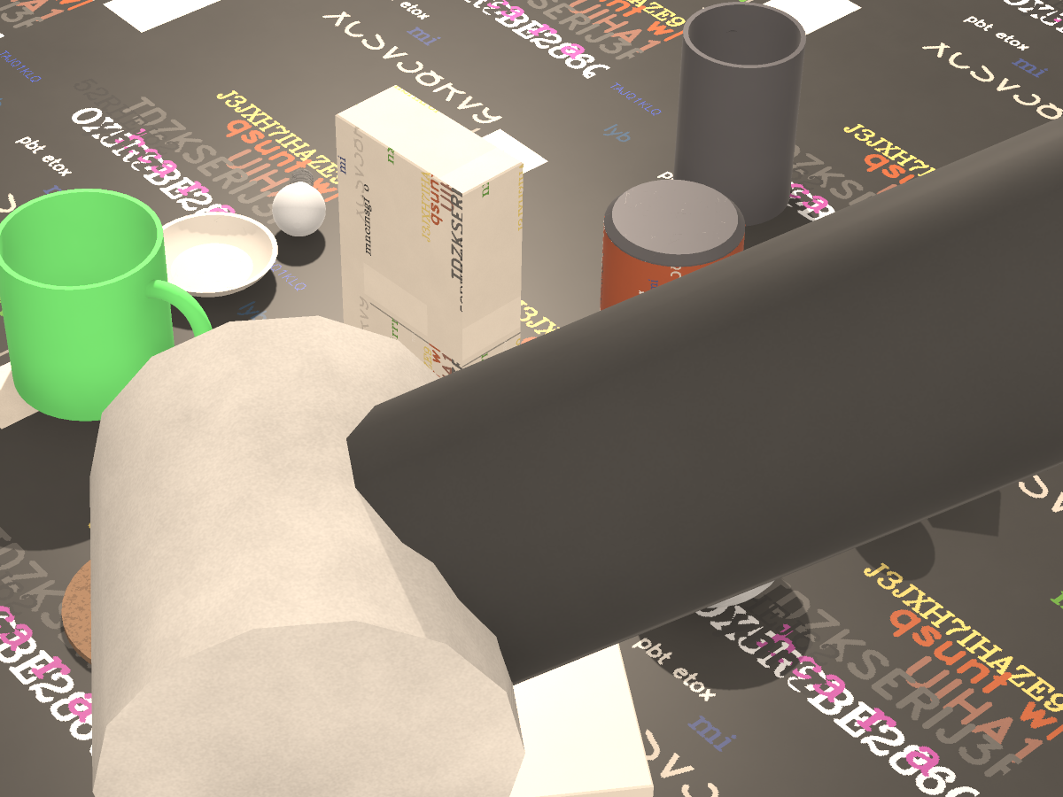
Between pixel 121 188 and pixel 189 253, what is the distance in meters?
0.084

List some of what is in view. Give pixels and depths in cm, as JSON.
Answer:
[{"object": "mug", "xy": [740, 104], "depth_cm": 142.0}, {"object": "bowl", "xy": [217, 252], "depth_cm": 144.1}]

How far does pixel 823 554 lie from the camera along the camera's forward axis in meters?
0.561

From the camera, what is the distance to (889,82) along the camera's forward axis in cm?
159.7

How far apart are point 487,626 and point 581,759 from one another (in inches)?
20.69

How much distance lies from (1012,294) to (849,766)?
655 millimetres

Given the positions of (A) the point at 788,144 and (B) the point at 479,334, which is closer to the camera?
(B) the point at 479,334

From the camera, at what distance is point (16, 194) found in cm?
148.8

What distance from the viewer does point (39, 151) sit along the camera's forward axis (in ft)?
4.994

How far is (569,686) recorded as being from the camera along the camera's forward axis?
110.0cm

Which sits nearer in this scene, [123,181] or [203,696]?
[203,696]

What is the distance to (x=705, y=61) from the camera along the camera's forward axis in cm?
141.1

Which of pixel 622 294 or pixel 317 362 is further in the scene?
pixel 622 294

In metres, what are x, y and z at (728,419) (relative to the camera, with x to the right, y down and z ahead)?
(0.043, 0.005, 0.540)

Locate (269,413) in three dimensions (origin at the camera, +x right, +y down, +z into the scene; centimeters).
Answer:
(-6.0, 0.4, 57.2)

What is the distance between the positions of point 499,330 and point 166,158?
13.60 inches

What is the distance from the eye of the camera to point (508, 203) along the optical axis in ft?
4.001

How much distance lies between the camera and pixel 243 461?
55.9cm
